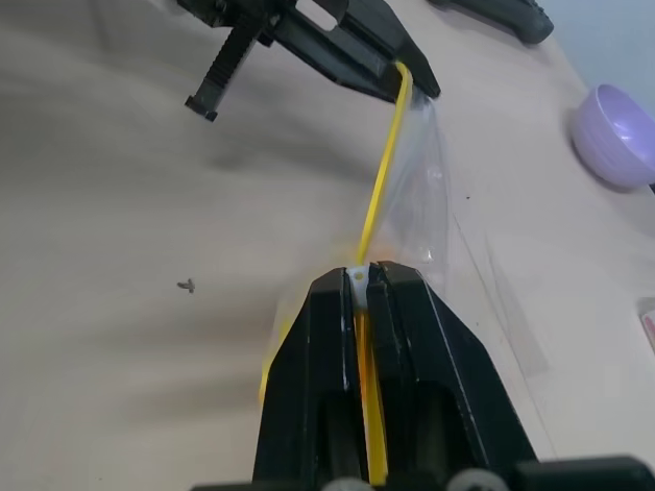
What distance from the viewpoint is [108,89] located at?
0.224m

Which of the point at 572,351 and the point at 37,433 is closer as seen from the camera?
the point at 37,433

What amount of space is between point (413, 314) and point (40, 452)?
15.3cm

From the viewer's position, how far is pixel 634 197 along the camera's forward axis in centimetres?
51.9

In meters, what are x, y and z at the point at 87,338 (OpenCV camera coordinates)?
(-0.100, 0.039, 0.168)

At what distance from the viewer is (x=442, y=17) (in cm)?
49.5

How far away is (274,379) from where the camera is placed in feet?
0.217

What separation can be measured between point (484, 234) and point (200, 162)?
0.757 ft

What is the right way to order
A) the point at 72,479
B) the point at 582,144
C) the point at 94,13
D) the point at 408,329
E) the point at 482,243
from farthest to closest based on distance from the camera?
the point at 582,144 → the point at 482,243 → the point at 94,13 → the point at 72,479 → the point at 408,329

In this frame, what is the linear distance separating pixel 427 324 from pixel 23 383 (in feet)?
0.525

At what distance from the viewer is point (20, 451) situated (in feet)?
0.468

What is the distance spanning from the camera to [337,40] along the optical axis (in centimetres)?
17.2

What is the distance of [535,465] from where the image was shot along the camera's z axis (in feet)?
0.168

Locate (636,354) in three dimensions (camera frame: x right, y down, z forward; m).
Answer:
(0.278, 0.099, 0.367)

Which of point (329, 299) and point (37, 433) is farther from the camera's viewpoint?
point (37, 433)

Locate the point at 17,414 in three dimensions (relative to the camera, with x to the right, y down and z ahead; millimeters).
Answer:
(-113, 62, 147)

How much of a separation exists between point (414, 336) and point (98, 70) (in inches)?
9.48

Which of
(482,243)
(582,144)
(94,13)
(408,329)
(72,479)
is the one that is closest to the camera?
(408,329)

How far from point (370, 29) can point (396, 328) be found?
0.464ft

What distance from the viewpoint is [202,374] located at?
18.4 centimetres

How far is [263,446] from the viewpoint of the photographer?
60 millimetres

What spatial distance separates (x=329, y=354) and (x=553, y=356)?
0.308 meters

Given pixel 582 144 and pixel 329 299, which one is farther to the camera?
pixel 582 144
